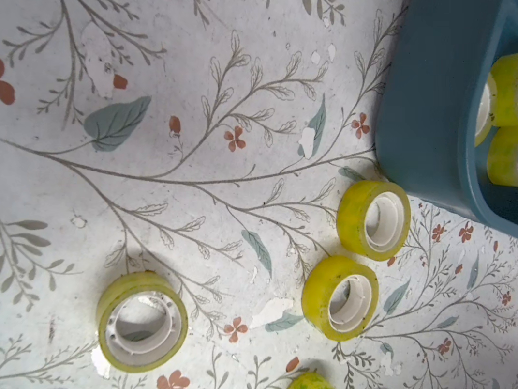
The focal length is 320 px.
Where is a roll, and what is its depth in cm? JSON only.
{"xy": [384, 215], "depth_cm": 22.4}
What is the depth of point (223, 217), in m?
0.182
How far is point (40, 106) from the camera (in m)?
0.136
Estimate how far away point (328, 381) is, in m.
0.242
